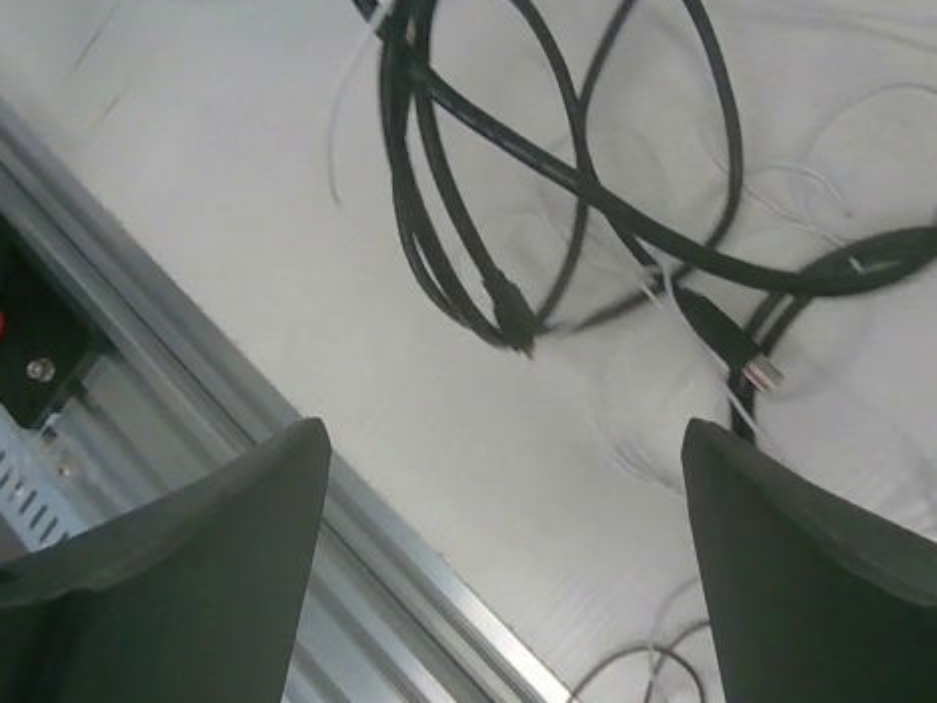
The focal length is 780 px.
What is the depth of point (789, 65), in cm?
32.7
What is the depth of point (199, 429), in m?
0.402
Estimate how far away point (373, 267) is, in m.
0.379
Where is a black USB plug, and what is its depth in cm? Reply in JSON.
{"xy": [715, 329], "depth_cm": 32.1}
